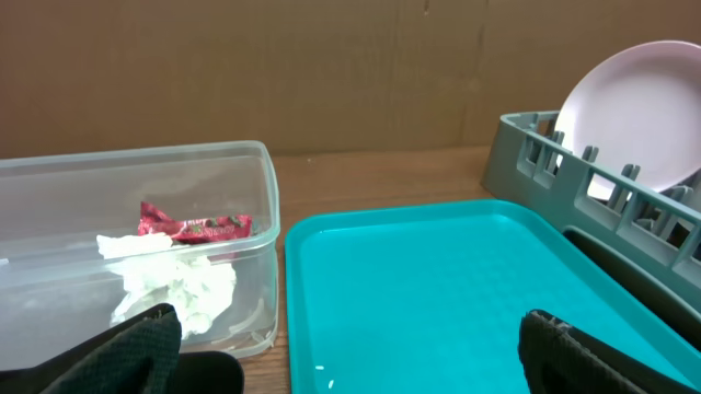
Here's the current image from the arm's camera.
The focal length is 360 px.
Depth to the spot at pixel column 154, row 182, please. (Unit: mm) 368 mm
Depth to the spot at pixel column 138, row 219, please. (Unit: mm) 382 mm
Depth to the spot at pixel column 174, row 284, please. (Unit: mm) 231 mm
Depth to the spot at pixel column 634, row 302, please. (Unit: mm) 307 mm
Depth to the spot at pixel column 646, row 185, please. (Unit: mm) 390 mm
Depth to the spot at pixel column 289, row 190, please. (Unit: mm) 504 mm
